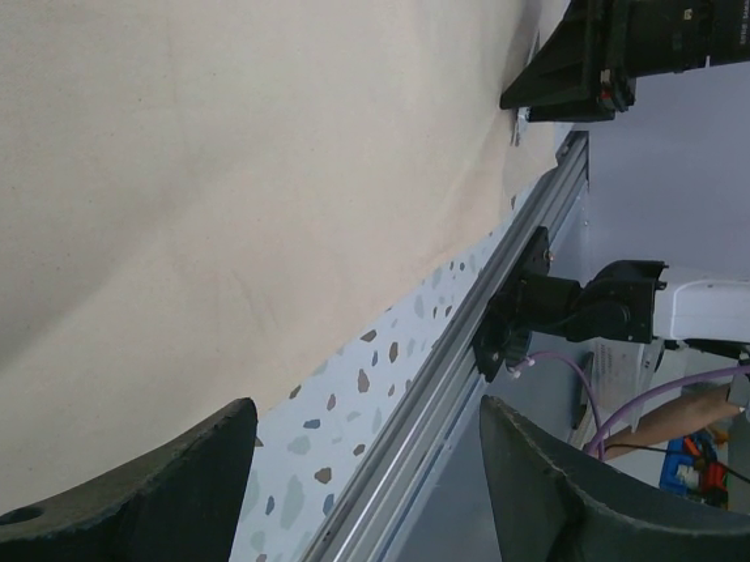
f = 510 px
<question>After a 10 inches push forward along its pointing axis, is the end effector still shy of the tan wrap sheet at (214, 182)?
A) Yes B) No</question>
<answer>B</answer>
<question>Which way is the tan wrap sheet at (214, 182) from the gripper, left or right?
A) left B) right</question>
<answer>A</answer>
